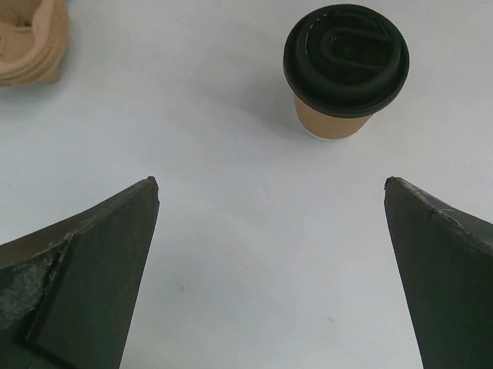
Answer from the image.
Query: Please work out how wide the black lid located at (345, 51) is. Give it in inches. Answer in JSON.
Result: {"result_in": 3.4}
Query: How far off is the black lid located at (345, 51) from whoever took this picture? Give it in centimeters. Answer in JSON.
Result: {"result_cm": 26.7}
